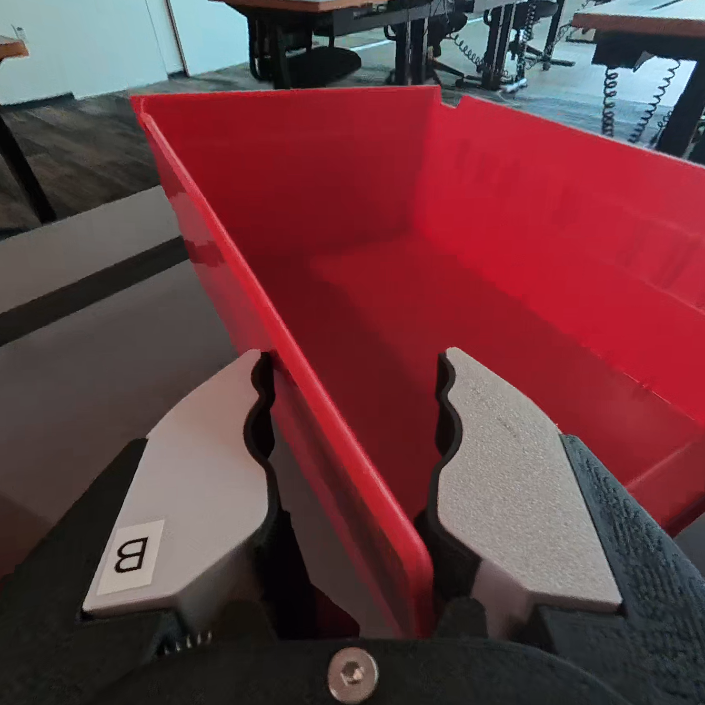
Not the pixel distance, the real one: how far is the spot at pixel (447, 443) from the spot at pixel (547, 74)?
Approx. 504.1 centimetres

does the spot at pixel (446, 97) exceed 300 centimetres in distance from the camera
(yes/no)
Yes

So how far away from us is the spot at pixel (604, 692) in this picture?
Approx. 4.5 centimetres

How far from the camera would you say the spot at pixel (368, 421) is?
Approx. 21.4 centimetres

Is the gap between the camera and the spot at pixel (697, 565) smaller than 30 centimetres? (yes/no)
Yes

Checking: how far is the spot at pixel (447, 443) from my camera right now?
Approx. 9.9 centimetres

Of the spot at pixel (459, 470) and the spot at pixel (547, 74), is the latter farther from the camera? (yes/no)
Yes

